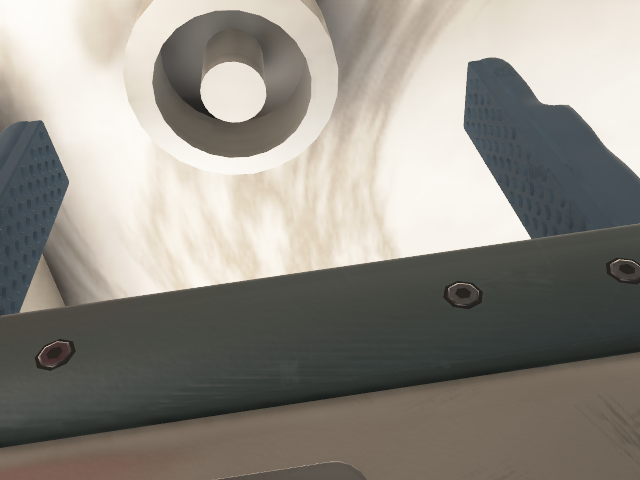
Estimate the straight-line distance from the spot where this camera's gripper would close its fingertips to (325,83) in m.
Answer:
0.023

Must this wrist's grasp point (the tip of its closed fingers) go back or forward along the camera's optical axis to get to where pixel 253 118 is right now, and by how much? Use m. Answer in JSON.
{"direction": "forward", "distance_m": 0.037}

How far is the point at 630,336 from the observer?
6.6 centimetres

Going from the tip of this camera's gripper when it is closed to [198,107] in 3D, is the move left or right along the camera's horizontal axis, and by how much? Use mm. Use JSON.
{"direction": "left", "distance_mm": 24}

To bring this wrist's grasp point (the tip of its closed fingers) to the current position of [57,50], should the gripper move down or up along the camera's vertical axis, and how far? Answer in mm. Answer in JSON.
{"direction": "up", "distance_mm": 26}

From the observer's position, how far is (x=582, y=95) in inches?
8.29

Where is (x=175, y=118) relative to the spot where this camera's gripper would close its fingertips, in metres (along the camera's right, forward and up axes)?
(-0.028, 0.017, 0.005)

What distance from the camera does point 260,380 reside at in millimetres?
66

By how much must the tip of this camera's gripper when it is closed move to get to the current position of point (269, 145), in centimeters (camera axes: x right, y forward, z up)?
(0.0, 2.1, -0.3)

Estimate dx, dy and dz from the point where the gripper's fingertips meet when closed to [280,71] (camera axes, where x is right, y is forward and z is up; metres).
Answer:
(0.003, 0.027, 0.022)

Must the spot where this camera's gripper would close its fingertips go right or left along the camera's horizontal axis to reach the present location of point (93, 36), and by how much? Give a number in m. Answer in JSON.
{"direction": "left", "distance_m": 0.053}

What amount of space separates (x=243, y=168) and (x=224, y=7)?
0.163 feet

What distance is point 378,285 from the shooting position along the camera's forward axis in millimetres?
76

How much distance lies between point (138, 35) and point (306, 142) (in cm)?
5.6

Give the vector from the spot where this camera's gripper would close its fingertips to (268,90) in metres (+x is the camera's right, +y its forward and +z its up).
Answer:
(-0.001, 0.031, 0.017)

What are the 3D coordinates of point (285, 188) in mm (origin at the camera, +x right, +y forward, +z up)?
(-13, 222, 19)

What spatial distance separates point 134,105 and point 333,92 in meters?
0.057

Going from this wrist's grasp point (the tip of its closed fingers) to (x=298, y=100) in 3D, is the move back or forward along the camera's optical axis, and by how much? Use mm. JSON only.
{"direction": "forward", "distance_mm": 24}

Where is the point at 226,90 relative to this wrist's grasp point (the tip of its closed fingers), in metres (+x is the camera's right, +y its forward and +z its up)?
(-0.010, 0.003, 0.010)

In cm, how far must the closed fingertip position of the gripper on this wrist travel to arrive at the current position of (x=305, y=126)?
1.9
